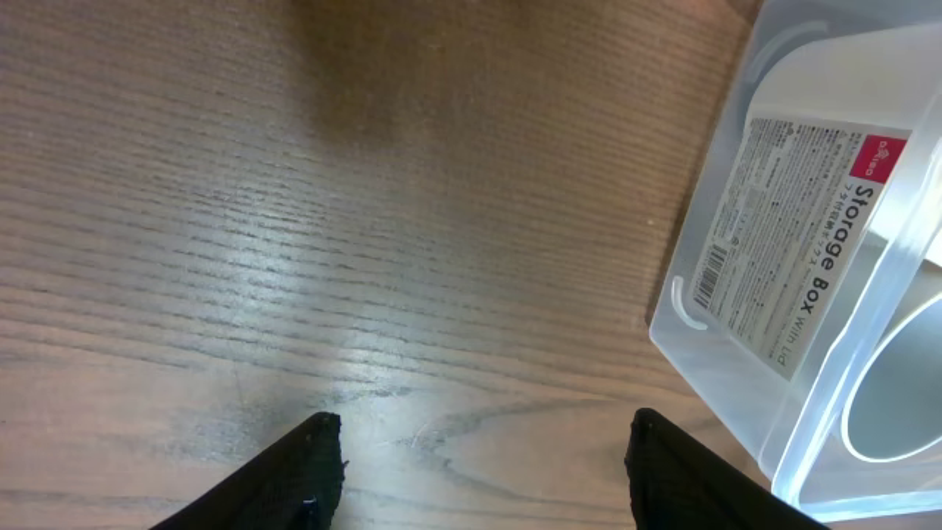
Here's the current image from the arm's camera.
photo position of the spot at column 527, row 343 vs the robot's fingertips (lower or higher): Higher.
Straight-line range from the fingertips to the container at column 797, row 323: 11.1 cm.
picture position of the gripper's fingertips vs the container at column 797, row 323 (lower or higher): Lower.
